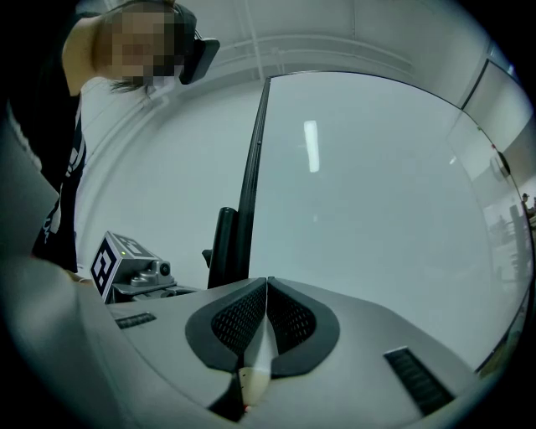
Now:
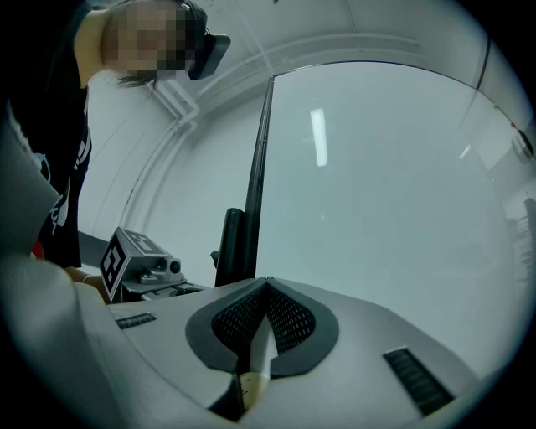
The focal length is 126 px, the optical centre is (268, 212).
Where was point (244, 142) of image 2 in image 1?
[212, 123]
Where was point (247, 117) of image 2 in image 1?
[223, 100]
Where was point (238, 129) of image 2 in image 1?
[210, 110]
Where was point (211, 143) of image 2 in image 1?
[179, 122]
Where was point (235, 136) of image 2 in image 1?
[205, 117]
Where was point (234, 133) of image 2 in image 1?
[205, 113]
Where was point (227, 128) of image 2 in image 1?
[199, 108]
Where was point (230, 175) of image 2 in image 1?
[189, 155]
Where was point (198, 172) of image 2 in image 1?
[158, 150]
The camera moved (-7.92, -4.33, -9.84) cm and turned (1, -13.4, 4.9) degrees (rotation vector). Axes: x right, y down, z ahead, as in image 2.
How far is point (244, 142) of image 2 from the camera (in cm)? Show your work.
Same point in image 1: (212, 123)
Lens distortion: too large to triangulate
Depth by eye ≈ 103.8 cm
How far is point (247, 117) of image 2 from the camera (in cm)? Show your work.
Same point in image 1: (223, 100)
Lens distortion: too large to triangulate
Depth by eye ≈ 125.1 cm
